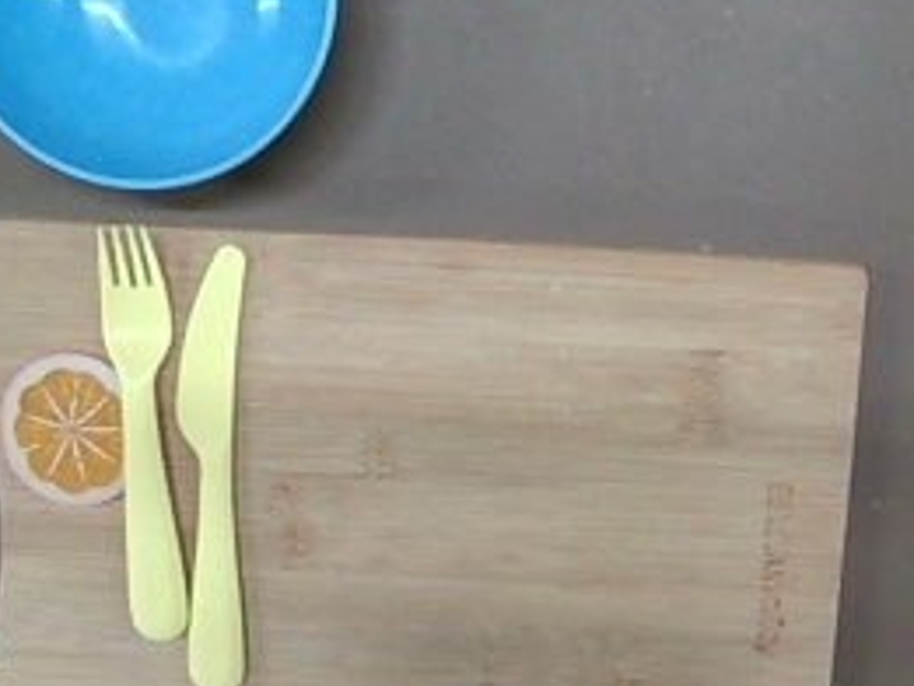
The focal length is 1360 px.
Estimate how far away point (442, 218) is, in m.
0.507
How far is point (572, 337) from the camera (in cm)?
50.4
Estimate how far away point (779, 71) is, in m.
0.497
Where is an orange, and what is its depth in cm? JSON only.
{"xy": [61, 435], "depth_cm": 50.8}
